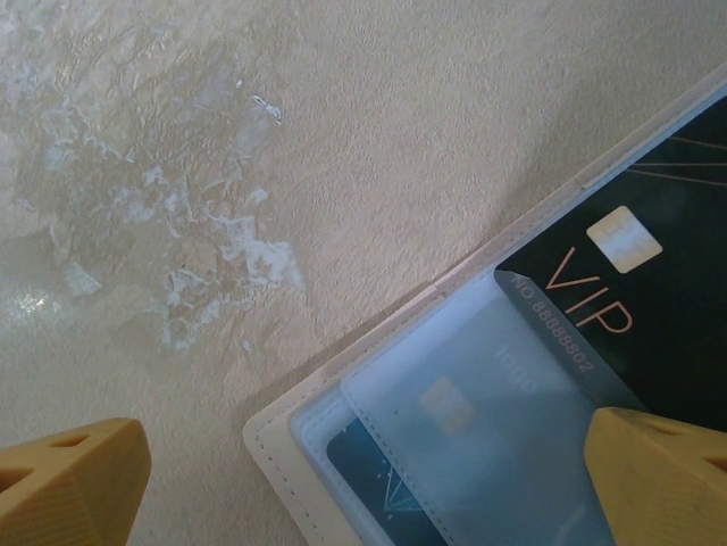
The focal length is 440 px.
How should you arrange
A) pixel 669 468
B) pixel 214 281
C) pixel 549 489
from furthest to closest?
pixel 214 281 → pixel 549 489 → pixel 669 468

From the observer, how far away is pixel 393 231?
0.12 m

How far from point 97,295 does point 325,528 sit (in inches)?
3.39

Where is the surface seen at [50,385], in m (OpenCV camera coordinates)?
(-0.084, 0.031, 0.119)

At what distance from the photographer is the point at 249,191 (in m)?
0.12

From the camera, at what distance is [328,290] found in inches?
4.50

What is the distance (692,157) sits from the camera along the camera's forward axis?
0.10 meters

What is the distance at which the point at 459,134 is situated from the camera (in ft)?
0.38

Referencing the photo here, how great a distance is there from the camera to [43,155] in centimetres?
13.0

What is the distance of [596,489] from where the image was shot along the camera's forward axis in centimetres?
9.0

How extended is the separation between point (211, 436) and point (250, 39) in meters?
0.11

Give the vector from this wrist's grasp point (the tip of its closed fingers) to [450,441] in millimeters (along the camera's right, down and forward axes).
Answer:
(20, 6, 9)

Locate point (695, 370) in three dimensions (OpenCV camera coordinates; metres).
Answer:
(0.072, 0.021, 0.093)

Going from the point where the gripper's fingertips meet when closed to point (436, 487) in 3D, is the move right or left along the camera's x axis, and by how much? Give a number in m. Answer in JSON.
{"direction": "right", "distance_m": 0.017}

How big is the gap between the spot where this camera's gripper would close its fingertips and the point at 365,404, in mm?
12

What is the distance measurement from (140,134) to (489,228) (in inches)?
4.01

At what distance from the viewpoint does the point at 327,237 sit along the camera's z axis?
0.382 ft

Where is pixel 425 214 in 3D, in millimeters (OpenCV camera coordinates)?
(17, -14, 115)

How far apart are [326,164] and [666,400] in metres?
0.10

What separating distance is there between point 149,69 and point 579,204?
0.413 feet

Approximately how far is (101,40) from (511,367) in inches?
5.92

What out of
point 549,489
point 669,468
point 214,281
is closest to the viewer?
point 669,468

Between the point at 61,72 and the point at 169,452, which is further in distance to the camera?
the point at 61,72

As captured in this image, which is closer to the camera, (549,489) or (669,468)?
(669,468)

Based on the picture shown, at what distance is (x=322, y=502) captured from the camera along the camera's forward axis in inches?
4.18

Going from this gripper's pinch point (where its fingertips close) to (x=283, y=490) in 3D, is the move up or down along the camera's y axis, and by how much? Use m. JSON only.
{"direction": "down", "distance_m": 0.020}

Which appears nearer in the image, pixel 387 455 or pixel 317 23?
pixel 387 455
